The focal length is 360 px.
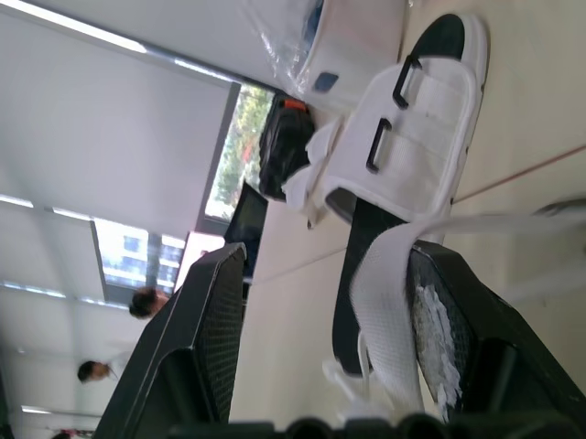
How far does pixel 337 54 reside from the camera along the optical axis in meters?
0.31

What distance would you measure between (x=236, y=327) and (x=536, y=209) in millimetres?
148

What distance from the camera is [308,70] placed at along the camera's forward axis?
1.084ft

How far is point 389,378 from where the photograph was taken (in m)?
0.09

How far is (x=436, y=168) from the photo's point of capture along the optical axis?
0.655 ft

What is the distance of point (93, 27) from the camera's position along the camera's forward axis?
94.2 cm

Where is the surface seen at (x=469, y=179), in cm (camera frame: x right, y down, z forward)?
(10.4, -2.6, 21.1)

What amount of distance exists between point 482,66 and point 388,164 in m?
0.08

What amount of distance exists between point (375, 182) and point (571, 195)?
96 millimetres

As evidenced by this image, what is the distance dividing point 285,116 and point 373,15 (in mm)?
298

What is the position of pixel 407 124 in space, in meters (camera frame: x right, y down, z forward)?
(0.069, -0.060, 0.216)

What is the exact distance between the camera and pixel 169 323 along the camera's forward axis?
0.214 feet

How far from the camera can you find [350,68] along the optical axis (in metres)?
0.31

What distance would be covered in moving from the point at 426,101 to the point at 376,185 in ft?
0.21

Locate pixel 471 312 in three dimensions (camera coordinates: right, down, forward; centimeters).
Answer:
(3.2, 1.6, 6.4)

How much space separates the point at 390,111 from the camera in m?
0.23

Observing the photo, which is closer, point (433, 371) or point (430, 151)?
point (433, 371)

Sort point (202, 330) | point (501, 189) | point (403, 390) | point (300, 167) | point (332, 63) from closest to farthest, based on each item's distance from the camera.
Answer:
1. point (202, 330)
2. point (403, 390)
3. point (501, 189)
4. point (332, 63)
5. point (300, 167)

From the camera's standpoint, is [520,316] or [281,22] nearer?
[520,316]

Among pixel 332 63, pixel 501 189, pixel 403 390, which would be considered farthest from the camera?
pixel 332 63

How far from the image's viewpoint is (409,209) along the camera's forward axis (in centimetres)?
19.9

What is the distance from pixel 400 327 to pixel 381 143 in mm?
155
